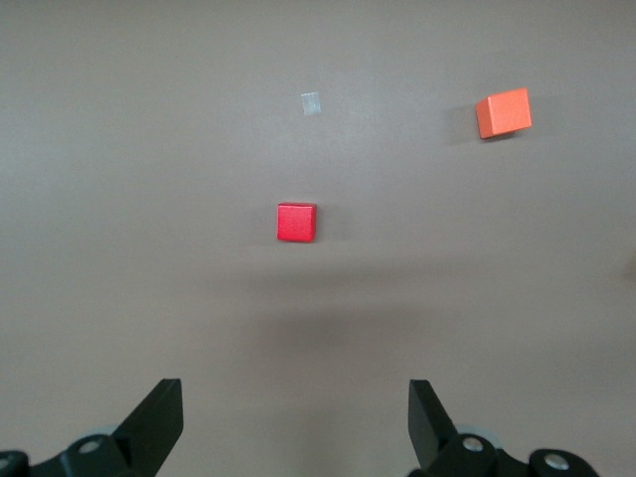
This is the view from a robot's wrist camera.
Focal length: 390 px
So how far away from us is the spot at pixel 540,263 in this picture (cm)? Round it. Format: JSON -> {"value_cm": 56}
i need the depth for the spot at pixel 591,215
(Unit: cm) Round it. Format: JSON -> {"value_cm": 54}
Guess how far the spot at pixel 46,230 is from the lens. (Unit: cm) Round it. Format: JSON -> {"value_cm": 59}
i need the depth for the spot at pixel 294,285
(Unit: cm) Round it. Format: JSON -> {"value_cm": 58}
